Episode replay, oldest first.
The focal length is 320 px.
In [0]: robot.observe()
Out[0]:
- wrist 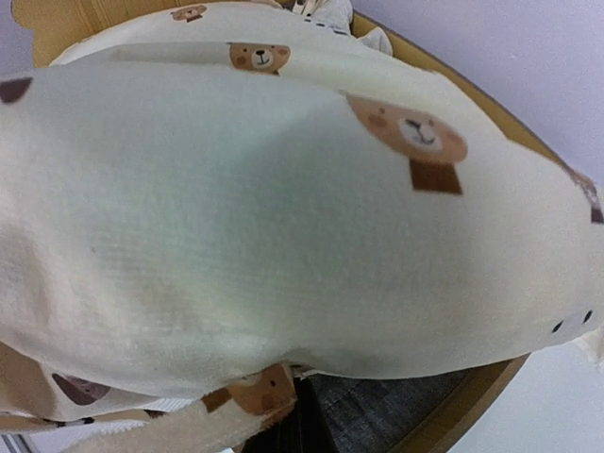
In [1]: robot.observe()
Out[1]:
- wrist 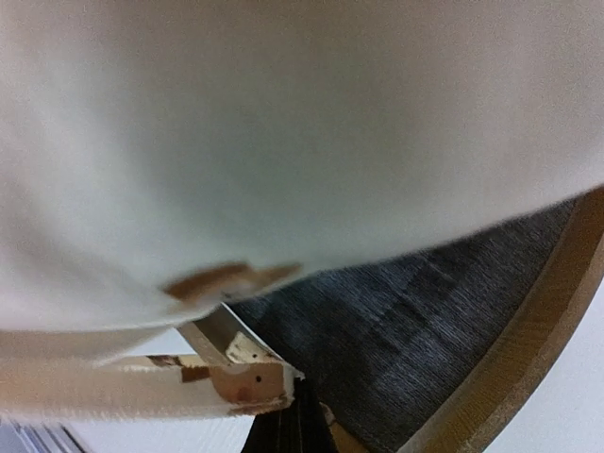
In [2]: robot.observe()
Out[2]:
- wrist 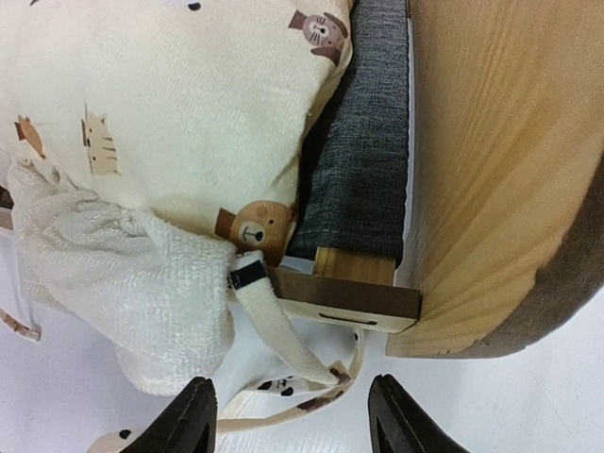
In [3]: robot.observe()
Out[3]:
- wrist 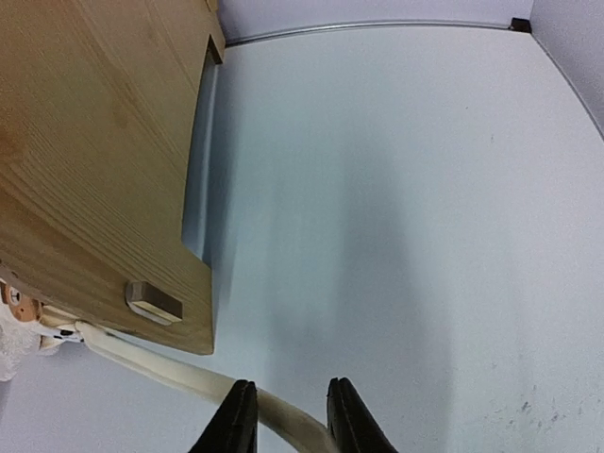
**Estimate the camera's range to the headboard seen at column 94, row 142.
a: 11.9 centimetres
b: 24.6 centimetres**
a: 11.9 centimetres

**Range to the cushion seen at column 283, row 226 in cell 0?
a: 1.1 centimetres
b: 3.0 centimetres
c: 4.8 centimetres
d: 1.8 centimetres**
c: 4.8 centimetres

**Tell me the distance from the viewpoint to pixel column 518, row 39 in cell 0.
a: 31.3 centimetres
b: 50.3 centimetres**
a: 31.3 centimetres

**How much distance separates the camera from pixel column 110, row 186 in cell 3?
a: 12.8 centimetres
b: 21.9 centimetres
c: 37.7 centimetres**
a: 12.8 centimetres

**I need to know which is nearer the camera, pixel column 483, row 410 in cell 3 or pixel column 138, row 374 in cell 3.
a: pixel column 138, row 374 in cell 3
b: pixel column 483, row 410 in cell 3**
b: pixel column 483, row 410 in cell 3

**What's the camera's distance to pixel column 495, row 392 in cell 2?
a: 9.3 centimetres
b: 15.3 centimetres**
b: 15.3 centimetres

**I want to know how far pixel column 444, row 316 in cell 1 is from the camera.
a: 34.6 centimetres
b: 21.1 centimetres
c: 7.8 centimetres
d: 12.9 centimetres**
d: 12.9 centimetres

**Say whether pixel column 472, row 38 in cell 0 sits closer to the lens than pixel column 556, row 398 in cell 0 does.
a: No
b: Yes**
a: No

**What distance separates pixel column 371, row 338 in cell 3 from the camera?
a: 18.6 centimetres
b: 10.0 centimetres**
a: 18.6 centimetres

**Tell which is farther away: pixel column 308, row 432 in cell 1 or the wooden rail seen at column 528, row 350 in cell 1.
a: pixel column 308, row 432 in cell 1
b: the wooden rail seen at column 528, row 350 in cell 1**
b: the wooden rail seen at column 528, row 350 in cell 1

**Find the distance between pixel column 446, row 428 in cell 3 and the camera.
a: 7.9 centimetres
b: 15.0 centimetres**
b: 15.0 centimetres

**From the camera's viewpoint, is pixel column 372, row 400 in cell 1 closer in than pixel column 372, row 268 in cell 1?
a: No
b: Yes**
b: Yes

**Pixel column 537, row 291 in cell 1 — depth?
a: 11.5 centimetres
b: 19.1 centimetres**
a: 11.5 centimetres

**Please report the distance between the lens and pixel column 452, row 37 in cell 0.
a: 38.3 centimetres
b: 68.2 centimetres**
a: 38.3 centimetres

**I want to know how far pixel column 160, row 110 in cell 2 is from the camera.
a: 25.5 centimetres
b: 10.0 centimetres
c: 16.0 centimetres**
b: 10.0 centimetres

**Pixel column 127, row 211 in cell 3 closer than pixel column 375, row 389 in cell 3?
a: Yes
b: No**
a: Yes

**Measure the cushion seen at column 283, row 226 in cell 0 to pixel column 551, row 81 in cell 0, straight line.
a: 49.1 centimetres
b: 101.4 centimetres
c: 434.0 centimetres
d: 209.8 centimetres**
a: 49.1 centimetres

